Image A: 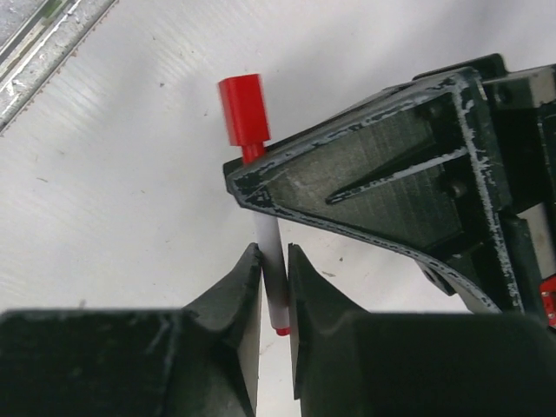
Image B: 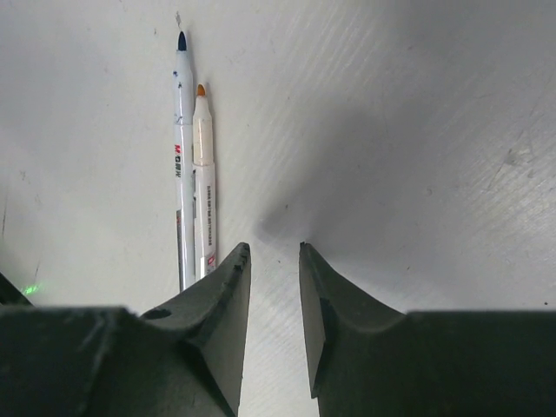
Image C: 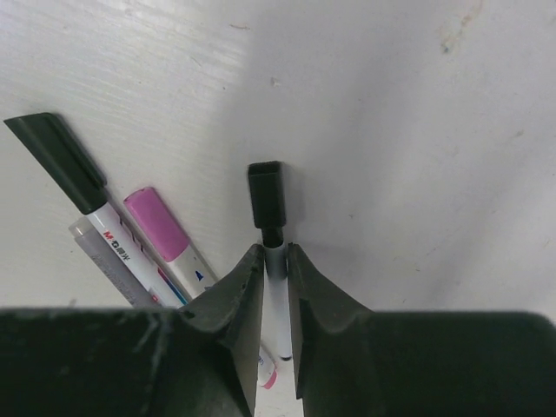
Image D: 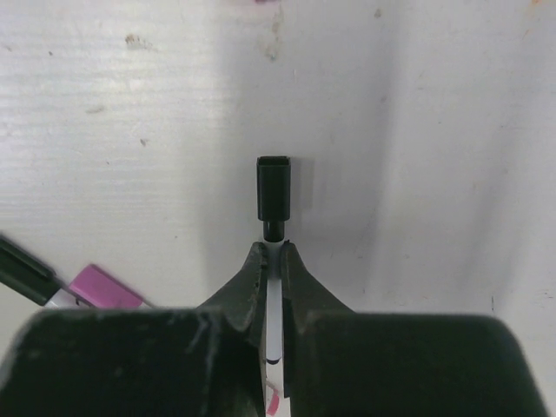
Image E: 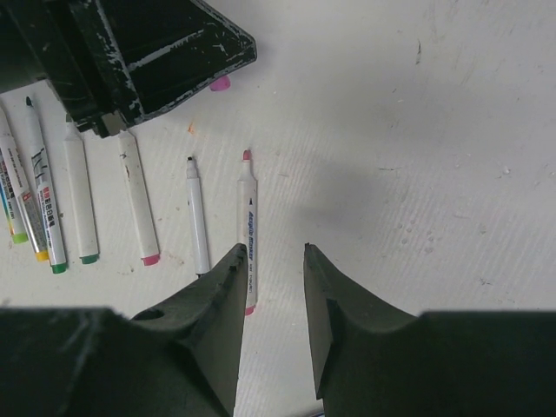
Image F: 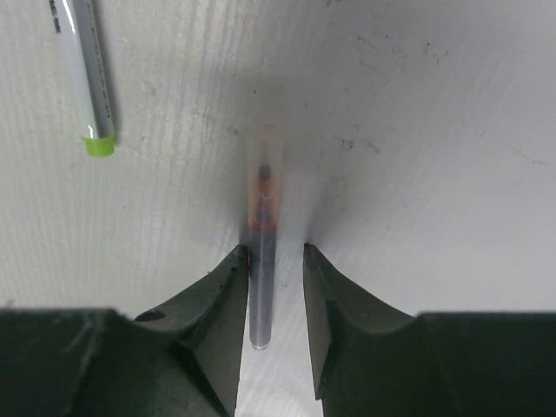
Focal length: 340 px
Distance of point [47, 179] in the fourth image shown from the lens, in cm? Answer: 14.0
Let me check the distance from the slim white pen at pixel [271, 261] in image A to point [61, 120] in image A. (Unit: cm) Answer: 14.0
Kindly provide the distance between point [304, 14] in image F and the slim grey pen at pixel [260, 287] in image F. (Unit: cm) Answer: 11.2
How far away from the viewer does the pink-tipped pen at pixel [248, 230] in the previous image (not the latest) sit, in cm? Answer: 22.8
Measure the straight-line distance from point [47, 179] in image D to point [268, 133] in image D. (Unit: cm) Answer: 9.4
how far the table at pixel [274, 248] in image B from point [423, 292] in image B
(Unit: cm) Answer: 6.6
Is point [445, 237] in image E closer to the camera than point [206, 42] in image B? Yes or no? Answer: no
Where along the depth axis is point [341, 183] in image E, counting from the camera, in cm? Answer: 21.4
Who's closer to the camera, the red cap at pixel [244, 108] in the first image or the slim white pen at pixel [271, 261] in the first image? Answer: red cap
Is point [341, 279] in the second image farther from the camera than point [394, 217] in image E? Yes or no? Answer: no
